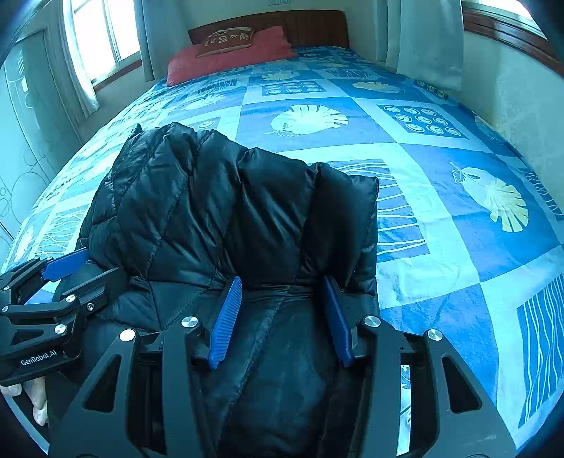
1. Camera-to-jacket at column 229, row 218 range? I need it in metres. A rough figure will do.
about 0.12 metres
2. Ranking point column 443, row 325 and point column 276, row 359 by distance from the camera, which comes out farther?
point column 443, row 325
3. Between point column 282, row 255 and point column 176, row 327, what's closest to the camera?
point column 176, row 327
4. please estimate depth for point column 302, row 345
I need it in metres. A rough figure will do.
about 0.10 metres
